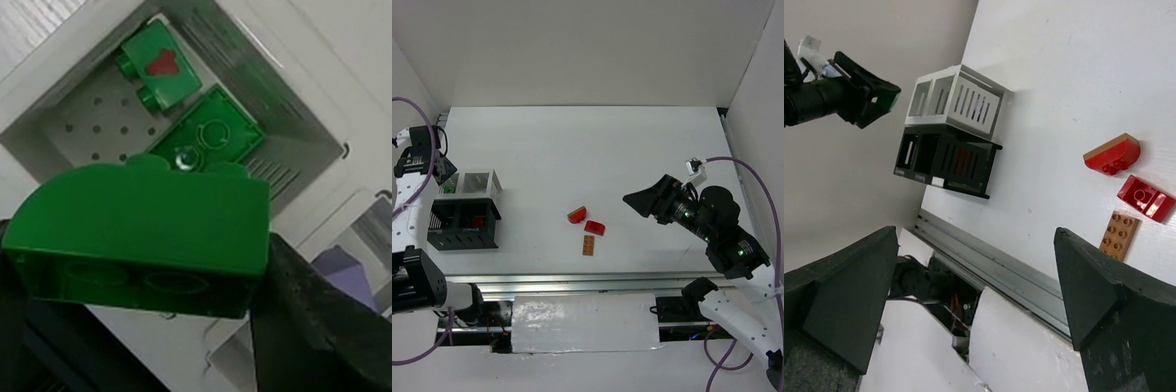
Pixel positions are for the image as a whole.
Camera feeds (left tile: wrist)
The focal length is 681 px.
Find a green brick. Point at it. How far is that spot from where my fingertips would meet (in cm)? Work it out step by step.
Where the fingertips would meet: at (137, 241), depth ≈ 14.9 cm
Green brick: at (137, 232), depth ≈ 12.5 cm
Forward = object depth - fingertip depth = 12.5 - 14.9 = -2.4 cm
Right of the fingertips ≈ 0.1 cm
Down from the fingertips ≈ -0.4 cm
Distance = sqrt(forward^2 + right^2 + down^2) = sqrt((-2.4)^2 + 0.1^2 + (-0.4)^2) = 2.4 cm
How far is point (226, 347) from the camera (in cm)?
21.5
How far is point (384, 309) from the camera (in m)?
0.303
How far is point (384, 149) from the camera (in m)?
0.205
